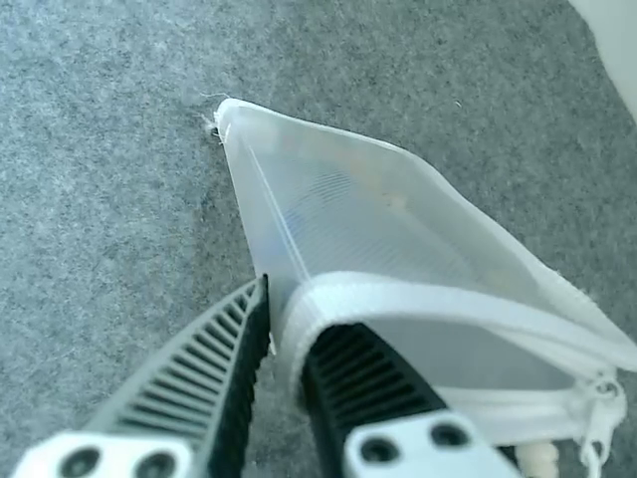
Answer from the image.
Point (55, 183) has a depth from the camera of 24.4 centimeters.
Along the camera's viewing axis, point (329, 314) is 10.2 centimeters out.
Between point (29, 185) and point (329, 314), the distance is 21.5 centimeters.
